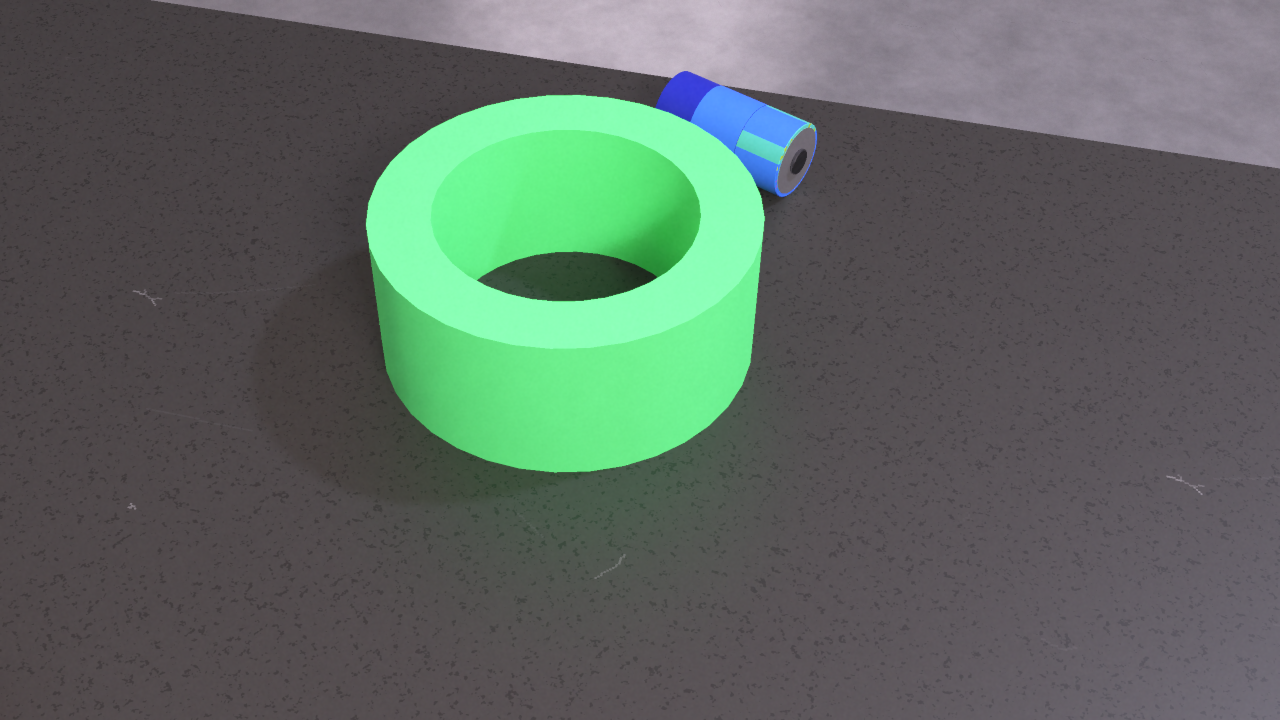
At what distance from the camera does pixel 693,115 appear? I need it in centimetres. Answer: 51.3
At what distance from the camera does the battery @ 745,129 appear? I need it in centimetres. Answer: 50.5
At what distance from the camera does pixel 764,304 appear? I need it in centimetres. Answer: 47.9
At what distance from the camera does pixel 706,354 appear? I need it in centimetres. Answer: 41.9
At what distance from the camera does pixel 78,639 appear? I need it in centimetres. Answer: 38.7
